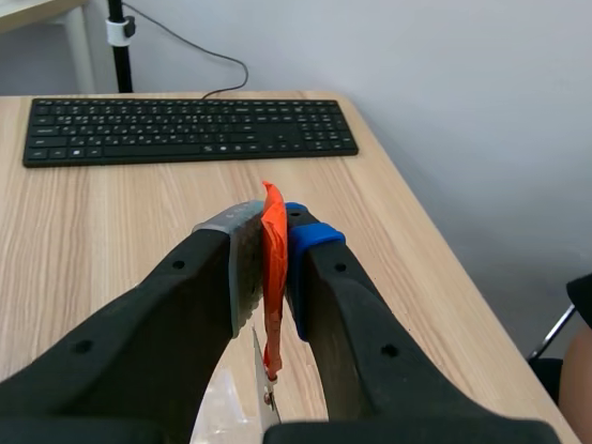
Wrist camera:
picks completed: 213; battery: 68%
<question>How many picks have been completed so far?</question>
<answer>213 picks have been completed.</answer>
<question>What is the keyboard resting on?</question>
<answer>The wooden table</answer>
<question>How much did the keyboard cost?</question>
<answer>I can't tell its price from the photo.</answer>
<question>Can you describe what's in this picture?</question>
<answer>A dark gripper with grey and blue tips holds a crumpled orange item above a light wooden table, with a black keyboard near the far edge.</answer>
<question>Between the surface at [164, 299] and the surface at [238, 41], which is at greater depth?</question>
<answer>surface at [238, 41]</answer>
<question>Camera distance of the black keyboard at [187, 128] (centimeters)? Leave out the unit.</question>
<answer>54.7</answer>
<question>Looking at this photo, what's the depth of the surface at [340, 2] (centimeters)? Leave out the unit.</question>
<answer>60.1</answer>
